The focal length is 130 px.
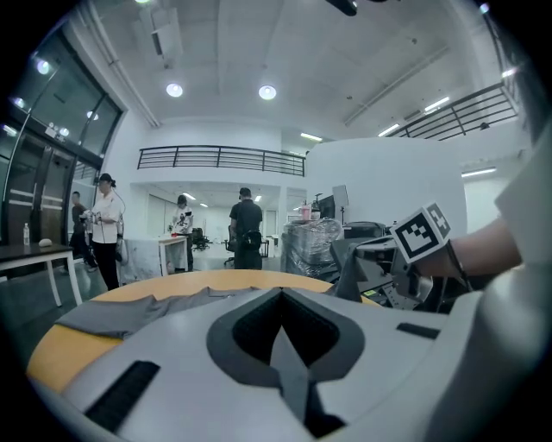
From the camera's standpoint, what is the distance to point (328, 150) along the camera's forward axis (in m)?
3.194

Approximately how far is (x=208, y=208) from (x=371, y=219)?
26.393ft

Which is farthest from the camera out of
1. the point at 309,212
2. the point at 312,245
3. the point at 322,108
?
the point at 322,108

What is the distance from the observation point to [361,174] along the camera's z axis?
7.273 ft

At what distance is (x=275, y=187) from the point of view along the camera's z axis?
4.337 metres

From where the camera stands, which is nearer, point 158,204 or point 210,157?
point 210,157

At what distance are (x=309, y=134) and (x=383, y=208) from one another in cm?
458.3

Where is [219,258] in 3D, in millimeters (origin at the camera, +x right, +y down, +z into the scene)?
(-1905, 1159, 3920)

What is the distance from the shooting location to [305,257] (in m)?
1.157

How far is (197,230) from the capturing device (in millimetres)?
6455

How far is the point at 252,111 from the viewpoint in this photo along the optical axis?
403.5cm

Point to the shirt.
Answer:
[130, 311]

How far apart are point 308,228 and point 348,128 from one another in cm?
707.2

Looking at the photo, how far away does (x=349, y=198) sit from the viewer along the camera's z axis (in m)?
2.535

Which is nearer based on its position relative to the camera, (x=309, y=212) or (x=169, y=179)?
(x=309, y=212)

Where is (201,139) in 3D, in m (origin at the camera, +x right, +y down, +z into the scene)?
(-2.699, -2.918, 3.718)

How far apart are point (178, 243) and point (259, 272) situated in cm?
260.1

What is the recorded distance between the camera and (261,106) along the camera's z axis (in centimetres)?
404.4
